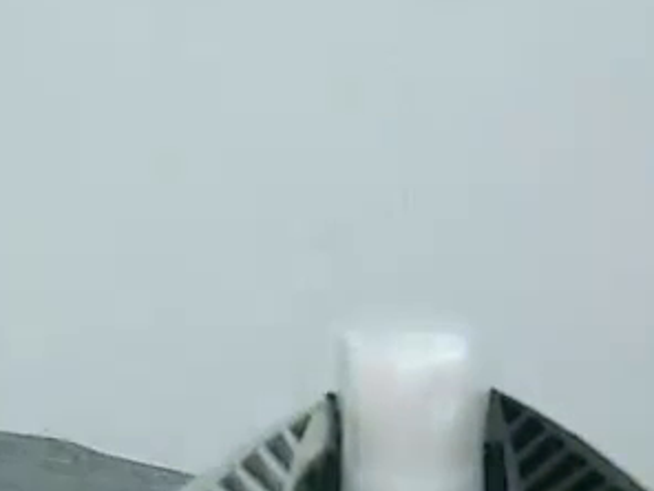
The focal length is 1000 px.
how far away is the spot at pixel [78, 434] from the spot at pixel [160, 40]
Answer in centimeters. Around 21.4cm.
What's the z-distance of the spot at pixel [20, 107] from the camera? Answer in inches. Around 19.2in.
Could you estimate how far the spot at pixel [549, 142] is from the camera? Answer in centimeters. Around 46.7cm.
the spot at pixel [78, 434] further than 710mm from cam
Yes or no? No.
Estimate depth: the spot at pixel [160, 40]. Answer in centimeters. Around 46.8cm.
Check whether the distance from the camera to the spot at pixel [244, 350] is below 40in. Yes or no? Yes.
